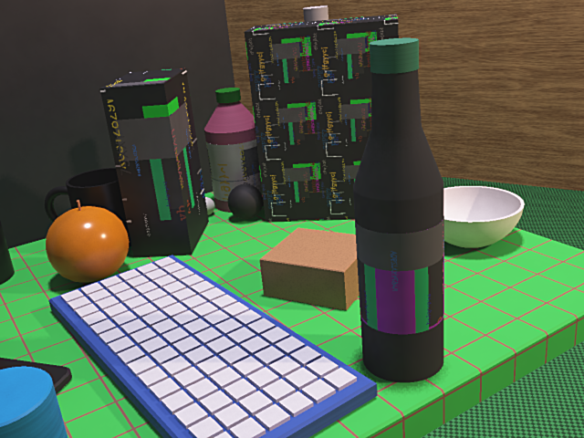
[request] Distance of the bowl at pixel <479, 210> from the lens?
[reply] about 26.9 inches
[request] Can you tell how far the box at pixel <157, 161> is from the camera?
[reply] about 25.4 inches
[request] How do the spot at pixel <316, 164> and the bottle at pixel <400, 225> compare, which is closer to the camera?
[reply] the bottle at pixel <400, 225>
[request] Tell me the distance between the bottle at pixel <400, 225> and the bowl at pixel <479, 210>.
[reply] about 12.3 inches
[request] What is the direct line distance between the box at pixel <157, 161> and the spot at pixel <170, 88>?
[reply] about 2.9 inches
